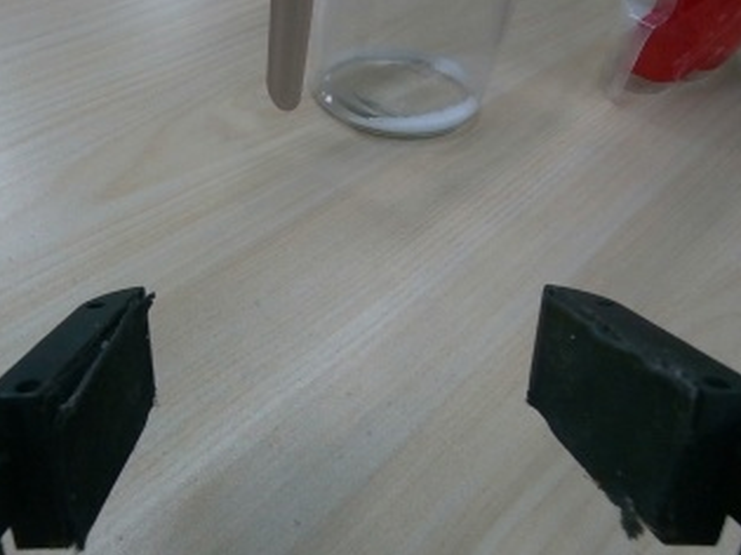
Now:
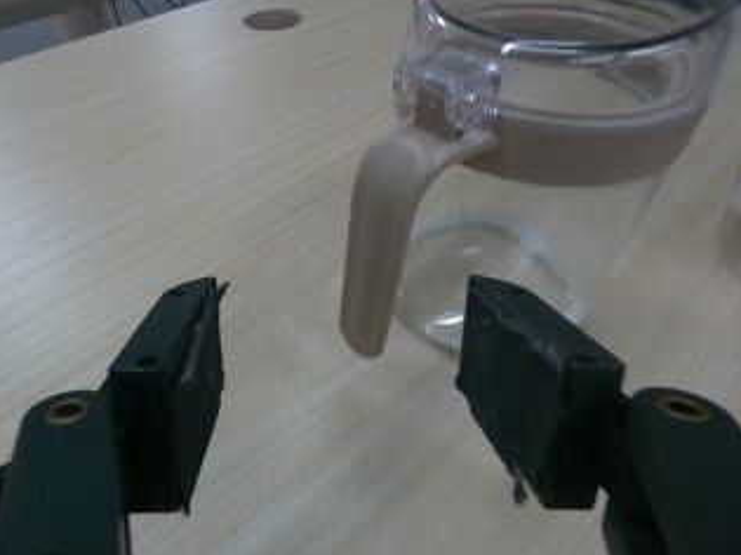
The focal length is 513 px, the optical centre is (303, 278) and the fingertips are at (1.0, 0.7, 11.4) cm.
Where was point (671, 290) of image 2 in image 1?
[552, 103]
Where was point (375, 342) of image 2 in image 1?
[293, 91]
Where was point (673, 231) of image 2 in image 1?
[565, 64]
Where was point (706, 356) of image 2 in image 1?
[567, 144]
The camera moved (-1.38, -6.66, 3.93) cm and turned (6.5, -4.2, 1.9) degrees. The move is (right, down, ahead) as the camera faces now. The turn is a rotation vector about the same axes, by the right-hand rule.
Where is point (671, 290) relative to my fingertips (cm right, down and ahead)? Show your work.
Same point in image 1: (552, 103)
Lens distortion: small
Without the rotation = (552, 103) rotated by (-6.5, 4.2, -1.9) degrees = (586, 152)
Parallax in y = 152 − 290 = -138 px
Pixels from centre = 152 − 278 = -126 px
Depth = (focal length × move down − pixels from centre × move ahead) / parallax = (513 × (-6.66) − (-126) × 3.93) / (-138) = (-3416.58 − (-495.18)) / (-138) = -2921.4 / (-138) = 21.2 cm
Right of the camera ≈ 15.4 cm
Down from the camera ≈ 0.5 cm
From the fingertips = (right, down, depth) − fingertips = (15.4, 0.5, 21.2) − (1.0, 0.7, 11.4) = (14.4, -0.2, 9.8) cm
Between the fingers? no
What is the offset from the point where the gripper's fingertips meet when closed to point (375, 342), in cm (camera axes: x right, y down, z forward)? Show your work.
Same point in image 1: (293, 91)
Lens distortion: small
Without the rotation = (293, 91) rotated by (-6.5, 4.2, -1.9) degrees = (325, 154)
Parallax in y = 154 − 342 = -188 px
Pixels from centre = 154 − 278 = -124 px
Depth = (focal length × move down − pixels from centre × move ahead) / parallax = (513 × (-6.66) − (-124) × 3.93) / (-188) = (-3416.58 − (-487.32)) / (-188) = -2929.26 / (-188) = 15.6 cm
Right of the camera = (x − centre x) × depth / focal length = (375 − 303) × 15.6 / 513 = 2.2 cm
Down from the camera = (y − centre y) × depth / focal length = (342 − 278) × 15.6 / 513 = 1.9 cm
From the fingertips = (right, down, depth) − fingertips = (2.2, 1.9, 15.6) − (1.0, 0.7, 11.4) = (1.2, 1.2, 4.2) cm
Between the fingers? no
